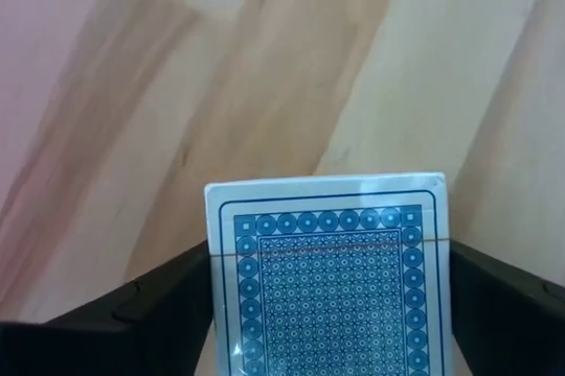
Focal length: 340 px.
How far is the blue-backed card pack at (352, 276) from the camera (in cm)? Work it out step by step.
Physical size ~ 6.4 cm
Edge pixels: (211, 282), (449, 273)
Size in pixels = sqrt((449 - 211)**2 + (282 - 273)**2) = 238 px
Distance from the camera = focal length * physical size / size in pixels = 340 * 6.4 / 238 = 9.1 cm
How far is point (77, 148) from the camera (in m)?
0.109
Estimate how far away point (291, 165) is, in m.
0.111
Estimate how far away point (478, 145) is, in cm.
11.2
